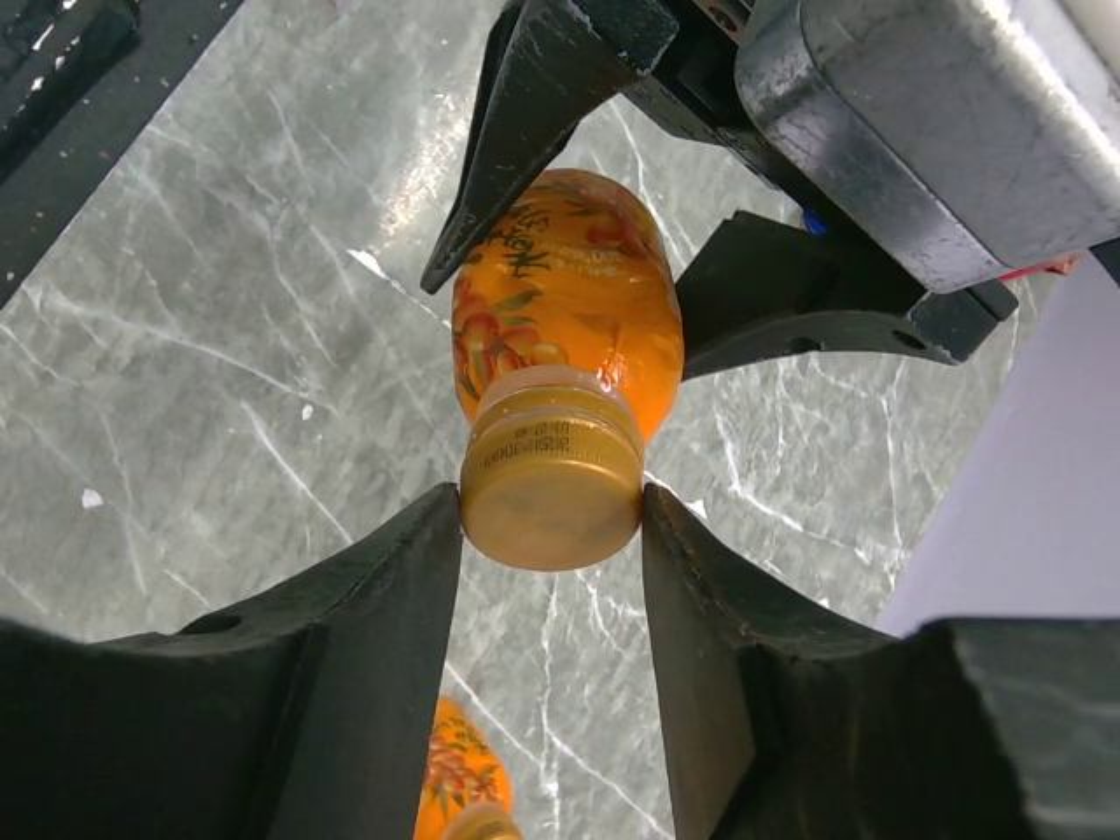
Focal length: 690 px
### Real-world size check: the cap seen at (550, 480) or the bottle seen at (566, 314), which is smaller?
A: the cap
B: the bottle
A

### In this photo, would you say the cap seen at (550, 480) is down or up from the bottle seen at (566, 314)?
A: up
B: down
B

